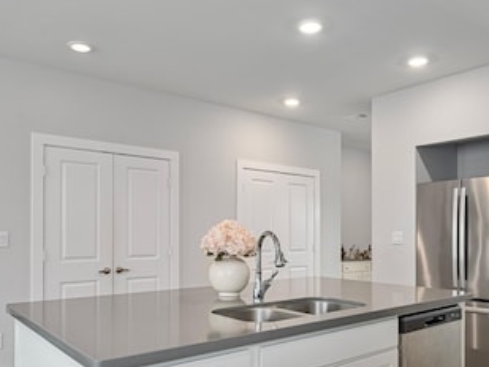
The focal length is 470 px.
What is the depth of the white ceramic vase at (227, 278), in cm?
246.5
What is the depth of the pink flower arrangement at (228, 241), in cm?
246.5
